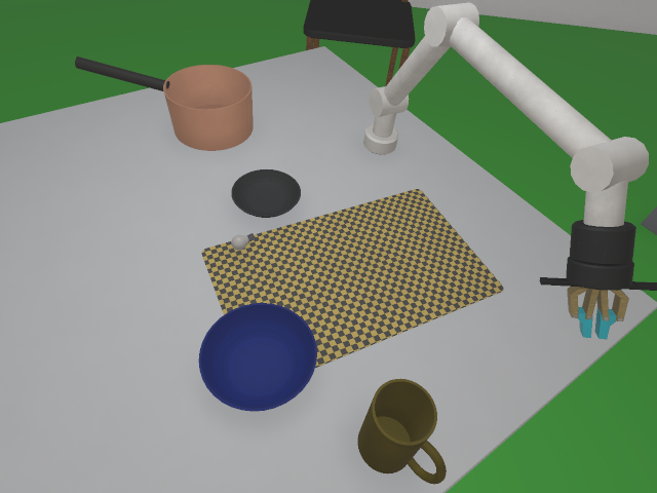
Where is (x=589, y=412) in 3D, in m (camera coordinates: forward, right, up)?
(1.241, 0.749, -0.475)

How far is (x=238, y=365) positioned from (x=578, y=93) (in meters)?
2.610

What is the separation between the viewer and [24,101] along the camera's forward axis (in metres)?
1.990

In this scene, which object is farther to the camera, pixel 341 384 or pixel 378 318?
pixel 378 318

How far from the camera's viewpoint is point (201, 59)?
2362 millimetres

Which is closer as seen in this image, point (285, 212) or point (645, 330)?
point (285, 212)

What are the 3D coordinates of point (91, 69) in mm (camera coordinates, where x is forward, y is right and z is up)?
(834, -456, 341)

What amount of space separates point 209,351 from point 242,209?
26.9 centimetres

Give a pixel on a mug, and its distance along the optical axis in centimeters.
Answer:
[404, 423], 54.0 centimeters

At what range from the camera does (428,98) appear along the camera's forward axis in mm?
2283

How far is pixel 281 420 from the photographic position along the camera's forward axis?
54.5 centimetres

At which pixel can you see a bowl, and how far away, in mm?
(266, 193), 802 mm

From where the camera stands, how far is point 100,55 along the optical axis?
230.0cm

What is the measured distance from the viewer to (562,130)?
521mm

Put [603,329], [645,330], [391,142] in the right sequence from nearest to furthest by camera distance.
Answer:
[603,329] < [391,142] < [645,330]

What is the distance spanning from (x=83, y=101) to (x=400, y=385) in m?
2.143

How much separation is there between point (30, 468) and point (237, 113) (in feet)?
2.096

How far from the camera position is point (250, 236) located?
2.339 feet

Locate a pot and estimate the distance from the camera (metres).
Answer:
(197, 95), 0.945 metres

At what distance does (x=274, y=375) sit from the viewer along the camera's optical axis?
0.577 m
